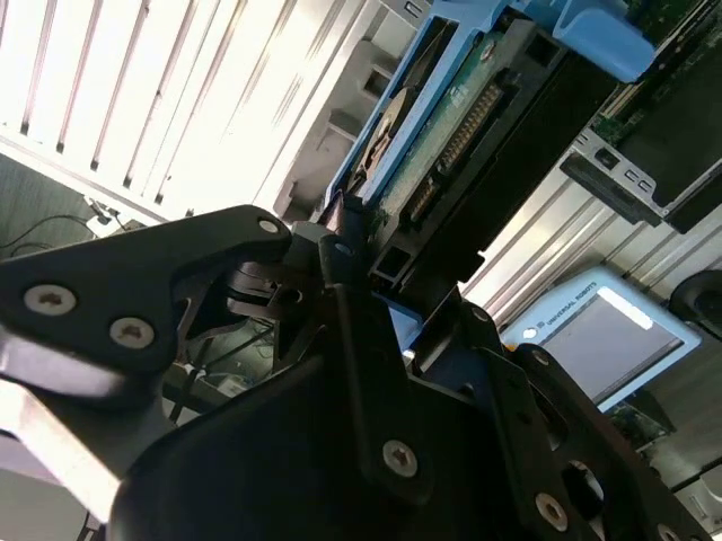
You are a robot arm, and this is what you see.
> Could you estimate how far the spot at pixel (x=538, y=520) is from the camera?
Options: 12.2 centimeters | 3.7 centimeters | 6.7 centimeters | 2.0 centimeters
6.7 centimeters
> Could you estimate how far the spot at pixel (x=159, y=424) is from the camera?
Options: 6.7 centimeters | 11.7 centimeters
6.7 centimeters
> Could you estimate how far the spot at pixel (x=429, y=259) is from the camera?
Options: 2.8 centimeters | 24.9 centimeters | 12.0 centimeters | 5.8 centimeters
12.0 centimeters
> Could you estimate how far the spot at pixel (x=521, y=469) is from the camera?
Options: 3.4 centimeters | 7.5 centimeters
7.5 centimeters
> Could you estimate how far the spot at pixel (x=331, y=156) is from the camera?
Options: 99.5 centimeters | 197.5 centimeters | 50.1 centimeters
50.1 centimeters
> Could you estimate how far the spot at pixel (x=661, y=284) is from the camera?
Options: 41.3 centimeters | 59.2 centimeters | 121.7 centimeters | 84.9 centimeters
59.2 centimeters
